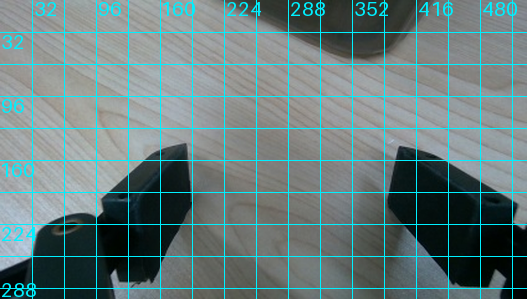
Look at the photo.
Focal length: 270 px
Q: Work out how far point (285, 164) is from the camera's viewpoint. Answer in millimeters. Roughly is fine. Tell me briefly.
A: Depth: 110 mm.
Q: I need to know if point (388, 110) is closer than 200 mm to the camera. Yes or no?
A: yes
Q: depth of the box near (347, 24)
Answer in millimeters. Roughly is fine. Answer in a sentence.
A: The camera is 136 mm from the box near (347, 24).
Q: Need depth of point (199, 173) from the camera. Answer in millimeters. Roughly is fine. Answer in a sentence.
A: Its depth is about 108 mm.
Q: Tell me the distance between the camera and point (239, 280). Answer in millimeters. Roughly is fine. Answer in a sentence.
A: It's about 90 mm away.
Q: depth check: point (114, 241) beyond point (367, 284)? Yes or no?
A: no
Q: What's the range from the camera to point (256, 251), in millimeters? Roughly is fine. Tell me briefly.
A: About 94 mm from the camera.
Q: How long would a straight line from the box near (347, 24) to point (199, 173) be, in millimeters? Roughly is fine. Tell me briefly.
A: Roughly 104 mm in a straight line.
